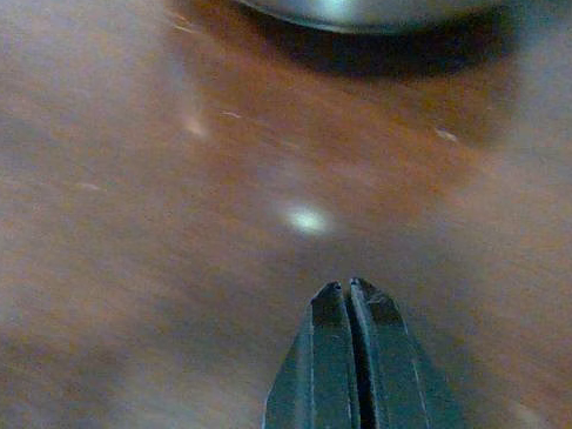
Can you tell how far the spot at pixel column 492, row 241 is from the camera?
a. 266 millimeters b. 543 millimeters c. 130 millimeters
c
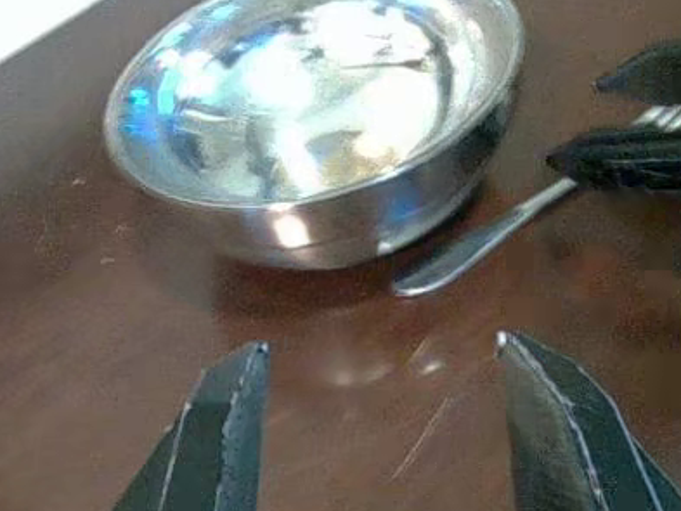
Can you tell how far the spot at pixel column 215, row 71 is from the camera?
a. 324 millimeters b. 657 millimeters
a
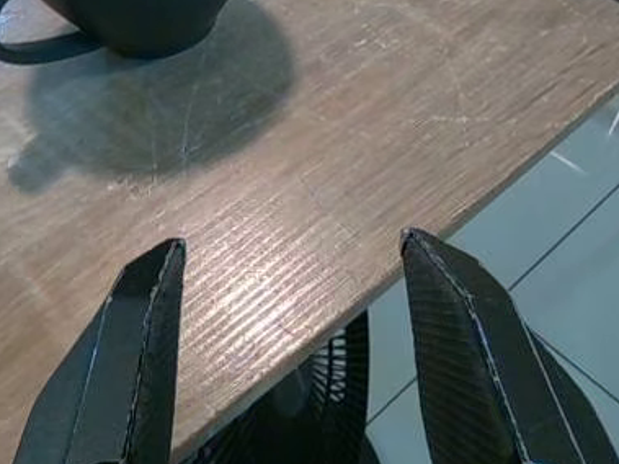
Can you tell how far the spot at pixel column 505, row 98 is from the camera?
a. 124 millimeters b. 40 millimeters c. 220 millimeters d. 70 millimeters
c
